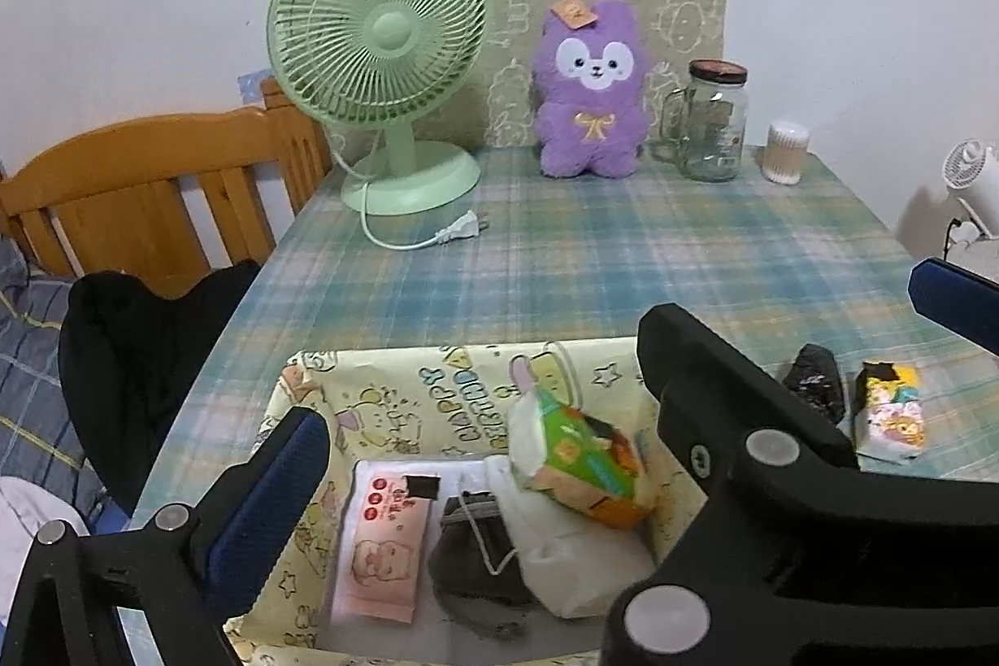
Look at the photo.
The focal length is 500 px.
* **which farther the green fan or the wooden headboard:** The wooden headboard
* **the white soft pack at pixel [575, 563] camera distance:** 0.182 m
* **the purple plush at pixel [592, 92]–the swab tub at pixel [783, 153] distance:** 0.254 m
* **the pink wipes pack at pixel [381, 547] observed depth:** 0.227 m
